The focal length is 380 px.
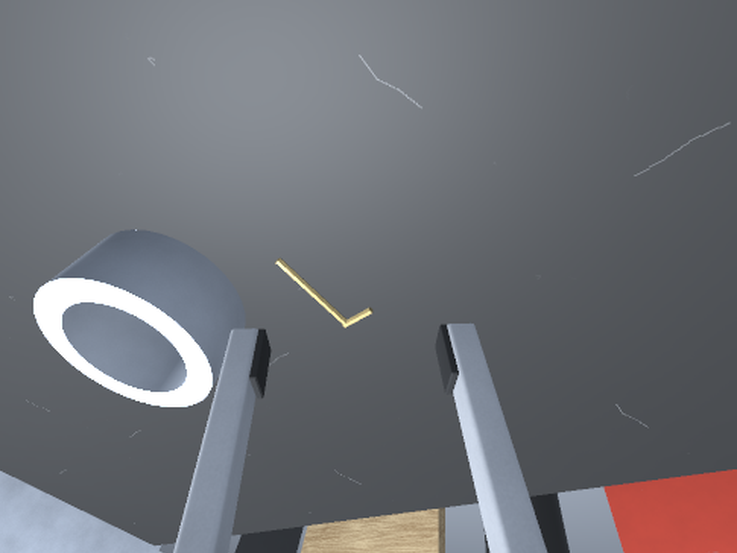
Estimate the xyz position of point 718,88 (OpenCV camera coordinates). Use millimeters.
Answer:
(119, -64, 141)

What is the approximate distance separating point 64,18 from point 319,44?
11.0cm

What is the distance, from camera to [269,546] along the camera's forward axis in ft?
7.151

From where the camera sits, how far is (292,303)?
0.234m

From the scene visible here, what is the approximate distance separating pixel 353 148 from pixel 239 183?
62 mm

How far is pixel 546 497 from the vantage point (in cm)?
45.3

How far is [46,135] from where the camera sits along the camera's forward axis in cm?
19.0

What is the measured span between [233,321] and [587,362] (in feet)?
0.690

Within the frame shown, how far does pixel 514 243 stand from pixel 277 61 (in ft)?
0.432

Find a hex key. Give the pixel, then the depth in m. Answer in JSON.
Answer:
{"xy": [319, 298], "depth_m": 0.223}

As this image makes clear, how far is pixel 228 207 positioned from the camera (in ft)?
0.653

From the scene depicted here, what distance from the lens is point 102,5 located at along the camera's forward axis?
0.151 m

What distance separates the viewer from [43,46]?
0.163 m

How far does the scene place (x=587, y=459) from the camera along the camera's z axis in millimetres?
281

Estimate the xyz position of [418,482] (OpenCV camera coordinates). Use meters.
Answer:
(0.045, 0.189, 0.345)
